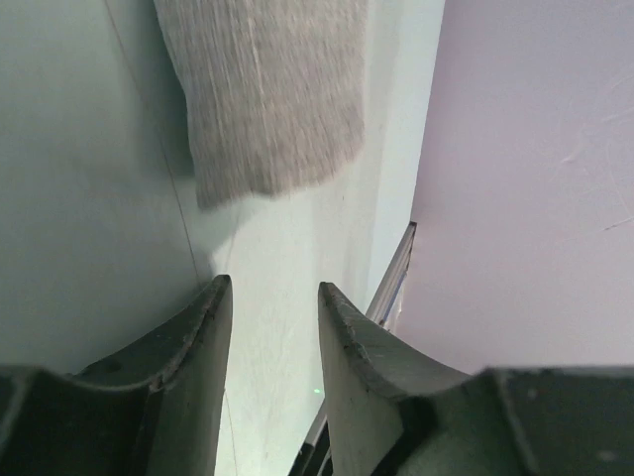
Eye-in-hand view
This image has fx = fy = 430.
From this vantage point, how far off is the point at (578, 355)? About 65.0 cm.
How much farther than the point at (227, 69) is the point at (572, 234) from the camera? About 48.1 cm.
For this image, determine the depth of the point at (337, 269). About 30.0 cm.
